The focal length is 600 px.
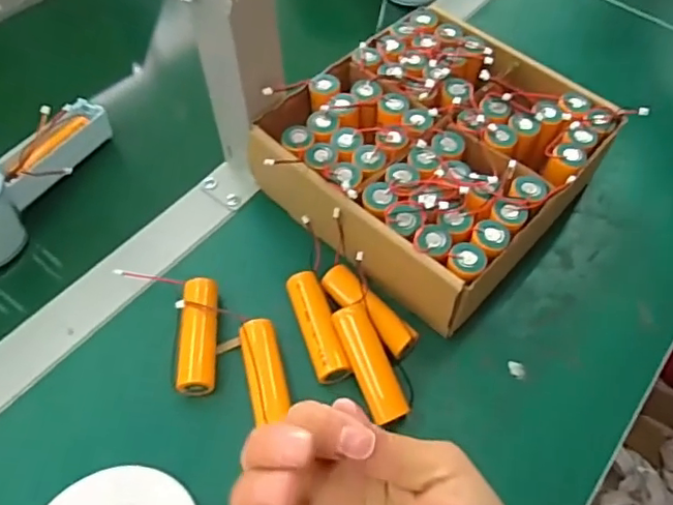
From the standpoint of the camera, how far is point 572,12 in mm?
663

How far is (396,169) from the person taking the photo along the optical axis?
0.381 meters

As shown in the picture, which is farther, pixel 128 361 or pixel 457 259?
pixel 128 361

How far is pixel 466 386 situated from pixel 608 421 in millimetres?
88

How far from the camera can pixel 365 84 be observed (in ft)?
1.378

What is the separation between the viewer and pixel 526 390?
0.380 meters

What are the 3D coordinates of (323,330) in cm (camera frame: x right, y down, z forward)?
(-0.8, 4.8, 37.9)

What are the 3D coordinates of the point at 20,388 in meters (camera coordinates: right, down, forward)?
(-0.196, 0.083, 0.387)

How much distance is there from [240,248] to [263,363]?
0.102 m

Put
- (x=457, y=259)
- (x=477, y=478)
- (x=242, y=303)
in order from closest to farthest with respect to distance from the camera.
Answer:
1. (x=477, y=478)
2. (x=457, y=259)
3. (x=242, y=303)

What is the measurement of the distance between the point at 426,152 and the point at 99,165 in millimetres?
278

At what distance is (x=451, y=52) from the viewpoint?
43.7 centimetres

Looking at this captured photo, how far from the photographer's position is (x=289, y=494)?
0.188 meters

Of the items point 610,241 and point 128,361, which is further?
point 610,241

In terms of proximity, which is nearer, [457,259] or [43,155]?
[457,259]

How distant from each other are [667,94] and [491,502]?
1.786ft

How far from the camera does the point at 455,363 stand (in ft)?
1.277

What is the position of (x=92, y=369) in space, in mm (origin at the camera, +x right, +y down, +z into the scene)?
(-154, 73, 392)

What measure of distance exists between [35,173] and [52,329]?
117 millimetres

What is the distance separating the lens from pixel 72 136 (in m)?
0.461

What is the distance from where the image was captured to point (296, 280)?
1.312ft

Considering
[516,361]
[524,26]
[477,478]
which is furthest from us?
[524,26]

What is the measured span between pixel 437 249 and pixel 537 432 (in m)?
0.130
